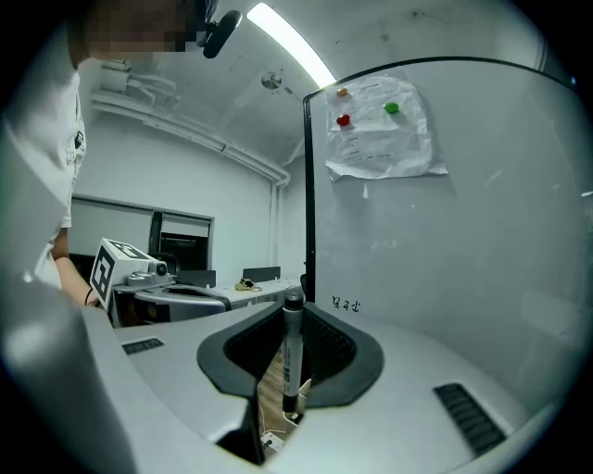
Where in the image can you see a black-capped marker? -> (294, 355)
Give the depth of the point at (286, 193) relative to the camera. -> 3.04 m.
